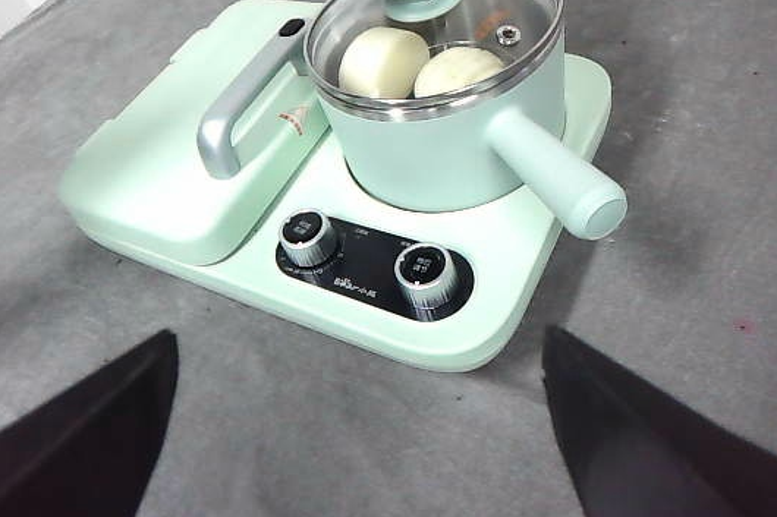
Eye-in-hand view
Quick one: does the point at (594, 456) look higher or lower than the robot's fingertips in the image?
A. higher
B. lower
B
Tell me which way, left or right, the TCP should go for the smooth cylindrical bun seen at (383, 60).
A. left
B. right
B
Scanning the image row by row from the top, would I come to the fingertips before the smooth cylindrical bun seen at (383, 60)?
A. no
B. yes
A
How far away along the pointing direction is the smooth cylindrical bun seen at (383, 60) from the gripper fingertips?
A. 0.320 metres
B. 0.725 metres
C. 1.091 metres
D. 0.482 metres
A
